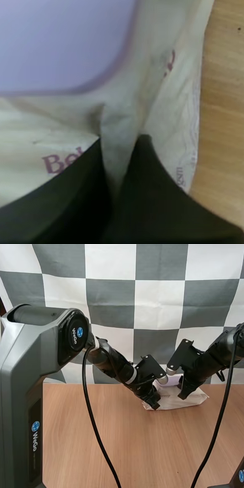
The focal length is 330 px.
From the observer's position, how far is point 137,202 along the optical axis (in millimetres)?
77

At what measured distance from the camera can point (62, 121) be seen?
112 millimetres

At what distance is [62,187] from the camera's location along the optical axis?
0.089m

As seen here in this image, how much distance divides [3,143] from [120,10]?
6.2cm

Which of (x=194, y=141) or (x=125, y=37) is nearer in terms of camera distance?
(x=125, y=37)

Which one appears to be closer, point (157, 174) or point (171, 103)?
point (157, 174)

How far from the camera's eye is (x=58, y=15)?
10.0cm

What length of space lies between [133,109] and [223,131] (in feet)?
0.199

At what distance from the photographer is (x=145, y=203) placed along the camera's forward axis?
0.076m

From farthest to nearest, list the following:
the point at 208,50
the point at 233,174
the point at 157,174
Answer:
the point at 208,50 → the point at 233,174 → the point at 157,174

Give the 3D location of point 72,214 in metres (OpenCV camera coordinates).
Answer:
(-0.010, 0.020, 0.074)

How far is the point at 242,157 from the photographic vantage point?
0.147 meters

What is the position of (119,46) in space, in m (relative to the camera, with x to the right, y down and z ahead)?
(-0.001, -0.022, 0.096)

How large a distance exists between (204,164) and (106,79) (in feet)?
0.245

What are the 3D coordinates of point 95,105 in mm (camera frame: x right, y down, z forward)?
(-8, -5, 105)

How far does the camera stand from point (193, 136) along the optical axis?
0.148 meters

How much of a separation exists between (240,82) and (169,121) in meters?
0.044

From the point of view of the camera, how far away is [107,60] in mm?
95

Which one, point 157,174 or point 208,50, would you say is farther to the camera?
point 208,50

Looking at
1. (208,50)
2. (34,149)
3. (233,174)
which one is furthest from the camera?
(208,50)

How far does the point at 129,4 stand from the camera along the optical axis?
0.098m

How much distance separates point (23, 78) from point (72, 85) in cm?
1.5

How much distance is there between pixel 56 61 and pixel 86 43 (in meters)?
0.010
